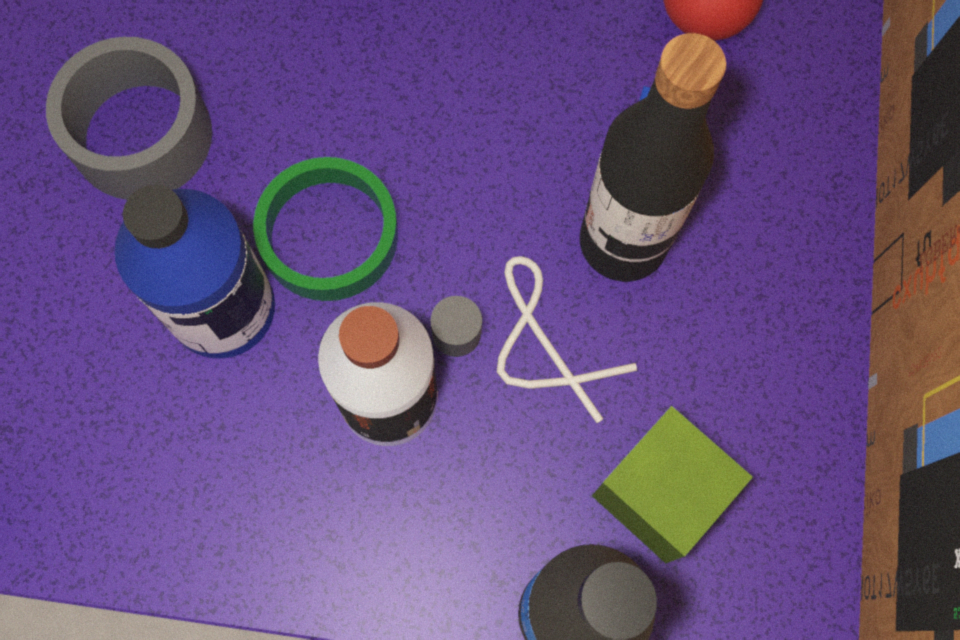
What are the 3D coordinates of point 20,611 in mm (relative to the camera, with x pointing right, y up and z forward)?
(-597, -379, 1410)

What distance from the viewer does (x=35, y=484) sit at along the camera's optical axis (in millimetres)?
673

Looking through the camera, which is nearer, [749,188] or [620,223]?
[620,223]

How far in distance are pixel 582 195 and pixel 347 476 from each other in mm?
243

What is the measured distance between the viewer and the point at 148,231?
21.53 inches

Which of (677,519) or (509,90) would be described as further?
(509,90)

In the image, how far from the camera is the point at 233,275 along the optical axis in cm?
59.8

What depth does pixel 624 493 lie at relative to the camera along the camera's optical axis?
61.5 centimetres

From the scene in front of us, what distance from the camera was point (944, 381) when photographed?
0.58 metres

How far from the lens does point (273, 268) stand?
0.69 metres

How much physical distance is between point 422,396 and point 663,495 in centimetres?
14.8

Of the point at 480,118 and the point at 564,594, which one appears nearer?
the point at 564,594

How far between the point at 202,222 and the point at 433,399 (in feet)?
0.57

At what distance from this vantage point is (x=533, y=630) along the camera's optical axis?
533 millimetres

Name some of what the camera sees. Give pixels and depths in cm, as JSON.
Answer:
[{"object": "block", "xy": [671, 486], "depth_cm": 61.7}, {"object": "cylinder", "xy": [456, 326], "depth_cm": 67.4}]

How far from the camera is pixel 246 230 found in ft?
2.37

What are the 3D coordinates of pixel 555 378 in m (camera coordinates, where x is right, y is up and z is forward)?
(0.048, -0.037, 0.692)

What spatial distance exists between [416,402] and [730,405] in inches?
8.50
